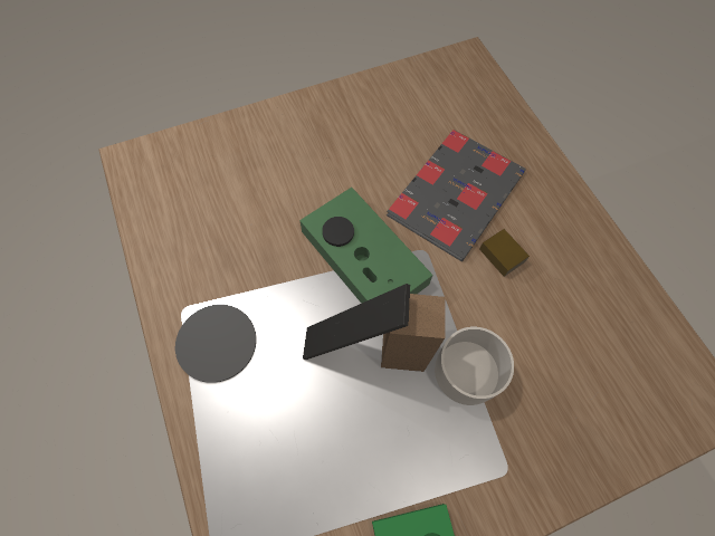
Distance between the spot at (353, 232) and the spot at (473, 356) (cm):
22.2cm
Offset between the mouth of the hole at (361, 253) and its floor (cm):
2.4cm
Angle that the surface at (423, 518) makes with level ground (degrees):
0 deg
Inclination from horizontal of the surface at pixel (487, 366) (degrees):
0 deg
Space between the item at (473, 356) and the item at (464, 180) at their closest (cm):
11.2cm
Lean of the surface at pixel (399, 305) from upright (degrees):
35 deg
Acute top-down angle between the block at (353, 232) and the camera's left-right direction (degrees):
52 deg
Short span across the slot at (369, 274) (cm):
1.1cm
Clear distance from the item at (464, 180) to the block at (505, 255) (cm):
0.9cm
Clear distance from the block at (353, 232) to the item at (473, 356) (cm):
7.6cm
